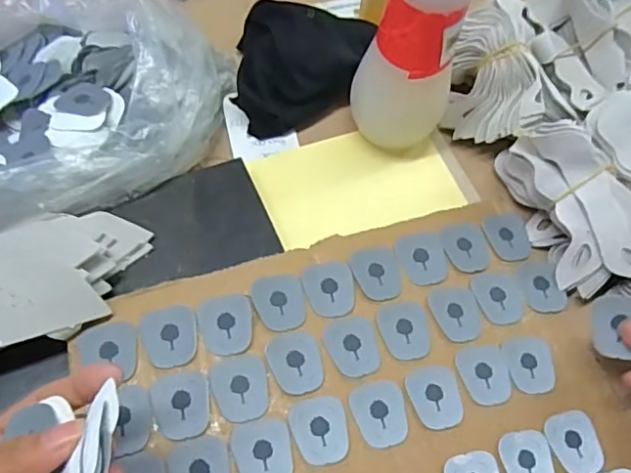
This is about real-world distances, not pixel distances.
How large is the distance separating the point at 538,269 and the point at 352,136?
0.17 meters

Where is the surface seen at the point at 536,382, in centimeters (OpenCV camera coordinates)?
(14.4, 9.7, 36.1)

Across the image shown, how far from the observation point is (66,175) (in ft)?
1.18

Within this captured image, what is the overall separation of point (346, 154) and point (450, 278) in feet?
0.43

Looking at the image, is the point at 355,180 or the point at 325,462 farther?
the point at 355,180

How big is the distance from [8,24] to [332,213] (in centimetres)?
29.4

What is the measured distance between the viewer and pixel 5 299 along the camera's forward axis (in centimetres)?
31.7

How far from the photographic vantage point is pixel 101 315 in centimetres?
33.5

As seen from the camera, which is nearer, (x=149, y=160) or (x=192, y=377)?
(x=192, y=377)

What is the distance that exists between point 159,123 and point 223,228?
0.08m

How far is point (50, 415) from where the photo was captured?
235mm

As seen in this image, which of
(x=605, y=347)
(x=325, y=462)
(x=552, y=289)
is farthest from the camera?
(x=552, y=289)

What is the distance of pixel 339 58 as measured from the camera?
0.43m

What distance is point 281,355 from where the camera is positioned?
1.113 ft

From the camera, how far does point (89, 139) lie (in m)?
0.38

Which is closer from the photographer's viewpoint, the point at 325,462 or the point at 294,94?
the point at 325,462

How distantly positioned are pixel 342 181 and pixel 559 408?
219mm

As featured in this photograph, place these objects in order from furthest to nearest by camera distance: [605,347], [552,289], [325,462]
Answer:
[552,289], [605,347], [325,462]

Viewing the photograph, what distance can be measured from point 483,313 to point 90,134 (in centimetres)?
29.8

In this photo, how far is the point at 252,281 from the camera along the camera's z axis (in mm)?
362

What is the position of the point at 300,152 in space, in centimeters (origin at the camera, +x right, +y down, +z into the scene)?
(-1.3, -6.5, 44.5)

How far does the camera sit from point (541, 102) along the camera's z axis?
0.43m

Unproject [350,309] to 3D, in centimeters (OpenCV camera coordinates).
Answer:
(2.3, 4.9, 36.4)
